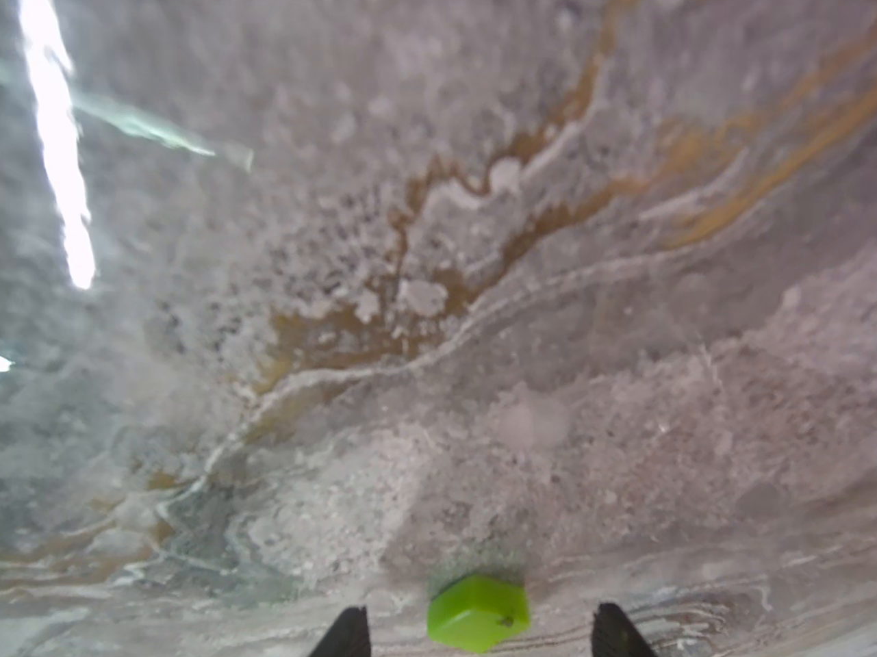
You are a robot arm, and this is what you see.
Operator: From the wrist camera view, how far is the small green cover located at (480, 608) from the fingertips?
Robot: Approximately 0.005 metres.
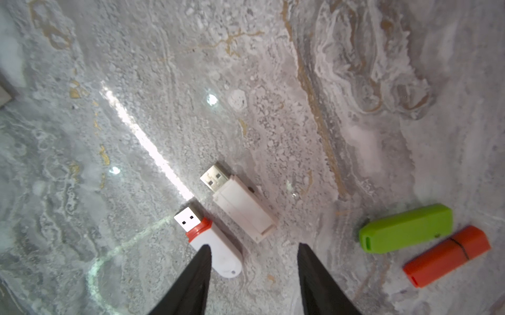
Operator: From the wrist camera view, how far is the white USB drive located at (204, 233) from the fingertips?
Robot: Approximately 0.033 metres.
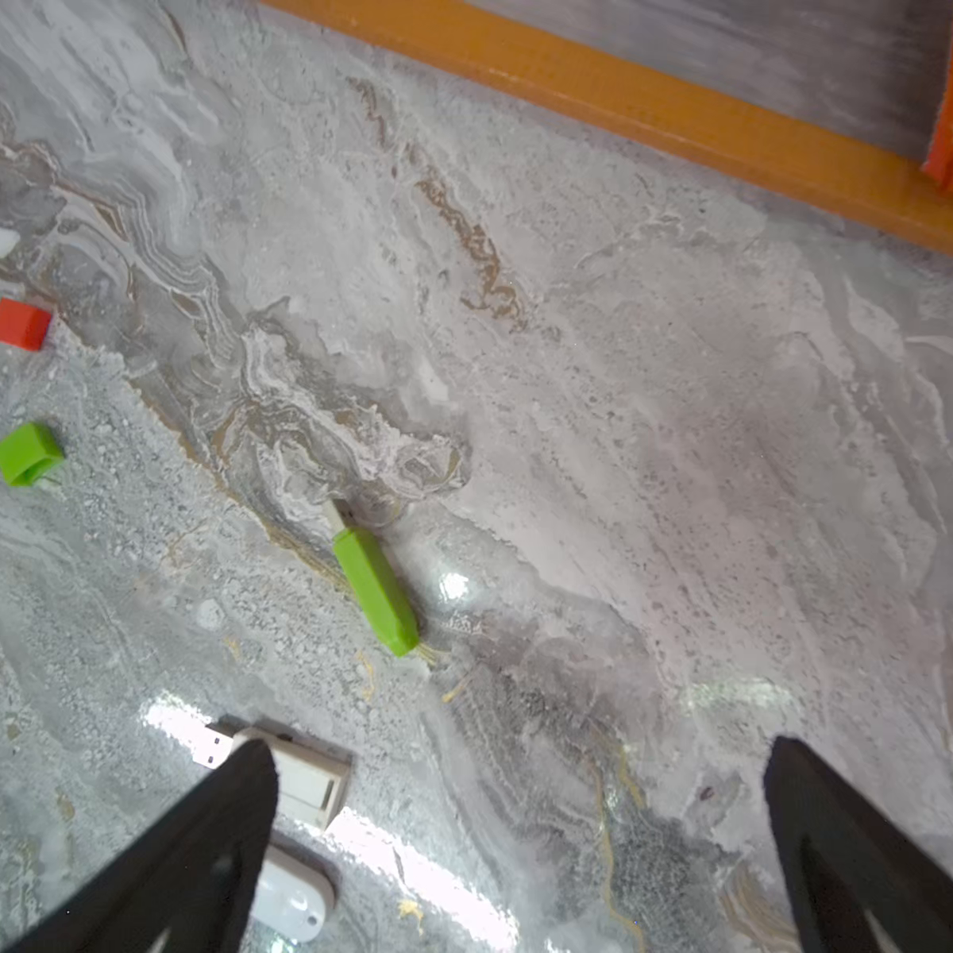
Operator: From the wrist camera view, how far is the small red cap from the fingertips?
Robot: Approximately 0.250 metres.
